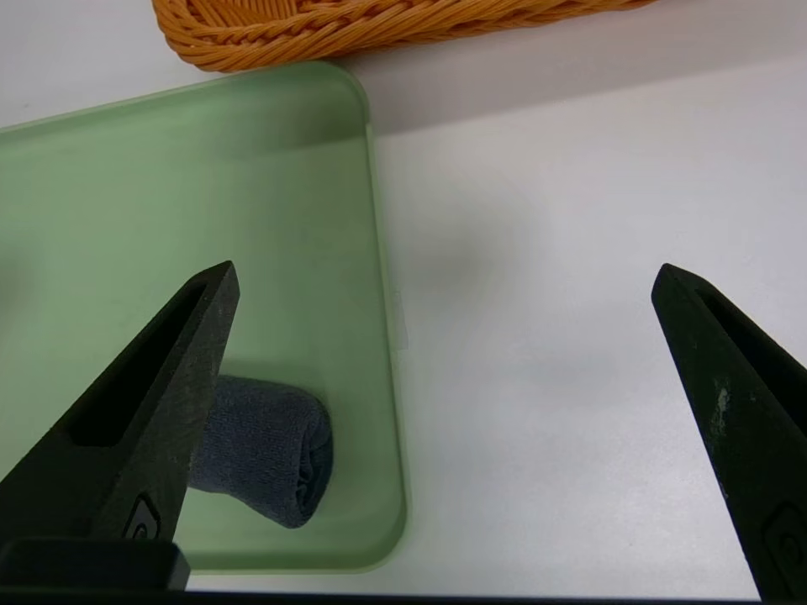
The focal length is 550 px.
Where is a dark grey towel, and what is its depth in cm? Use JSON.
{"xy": [262, 456], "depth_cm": 24.8}
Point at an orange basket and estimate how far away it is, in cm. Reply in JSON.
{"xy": [229, 34], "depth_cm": 22.2}
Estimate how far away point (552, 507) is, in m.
0.27
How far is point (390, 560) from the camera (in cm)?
28.3
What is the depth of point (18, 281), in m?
0.34
